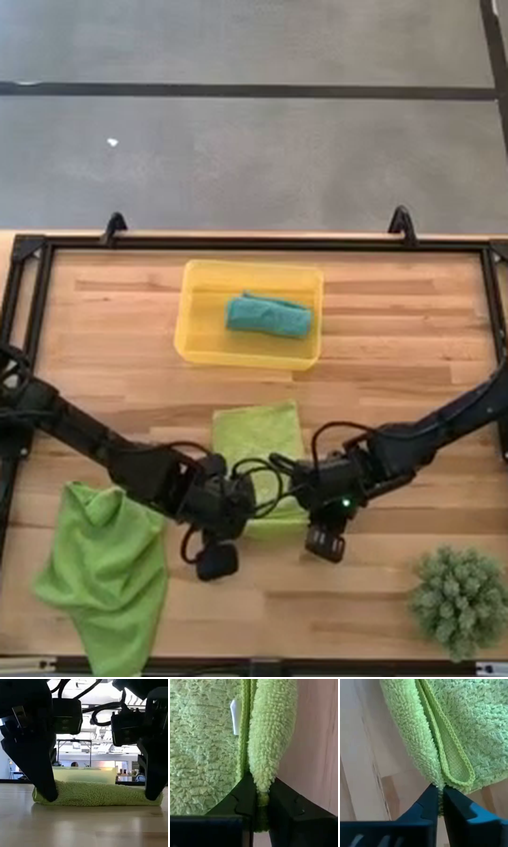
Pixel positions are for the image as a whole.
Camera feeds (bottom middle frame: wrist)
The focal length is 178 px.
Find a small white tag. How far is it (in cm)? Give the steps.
Position in the image: (234, 709)
Edges: (235, 699), (235, 735)
Span in pixels = 735 - 699 = 36 px
Real span ≈ 2.1 cm
Distance = focal length × real span / span in pixels = 178 × 2.1 / 36 = 10.4 cm
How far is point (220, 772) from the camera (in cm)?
10.2
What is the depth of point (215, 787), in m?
0.102
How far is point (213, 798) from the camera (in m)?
0.101
